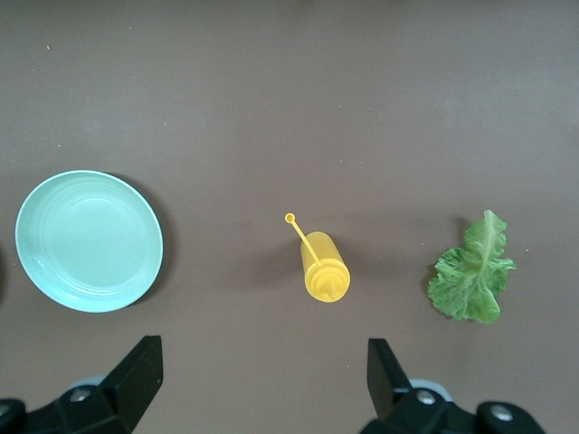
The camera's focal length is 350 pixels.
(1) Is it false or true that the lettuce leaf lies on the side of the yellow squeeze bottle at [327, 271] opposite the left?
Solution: True
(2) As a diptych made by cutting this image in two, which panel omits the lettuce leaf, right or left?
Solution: Left
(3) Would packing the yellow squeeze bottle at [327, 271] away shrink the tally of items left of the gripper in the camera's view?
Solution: No
